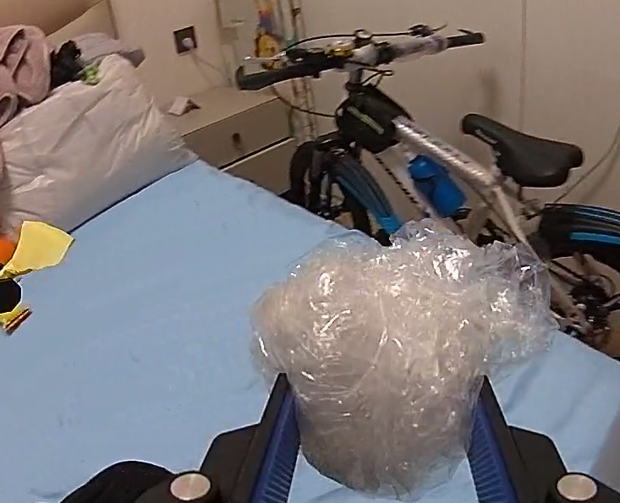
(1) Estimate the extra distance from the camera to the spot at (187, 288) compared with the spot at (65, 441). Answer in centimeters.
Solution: 24.8 cm.
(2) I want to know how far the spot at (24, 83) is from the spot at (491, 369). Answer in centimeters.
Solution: 118.7 cm.
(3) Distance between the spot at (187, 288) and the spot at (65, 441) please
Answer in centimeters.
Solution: 33.5 cm.
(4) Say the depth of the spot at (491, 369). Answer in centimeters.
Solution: 11.3 cm.
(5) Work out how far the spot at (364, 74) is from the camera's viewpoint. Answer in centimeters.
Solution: 114.2 cm.
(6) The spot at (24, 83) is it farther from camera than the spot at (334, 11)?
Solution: No.
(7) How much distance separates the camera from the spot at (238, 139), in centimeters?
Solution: 171.3 cm.
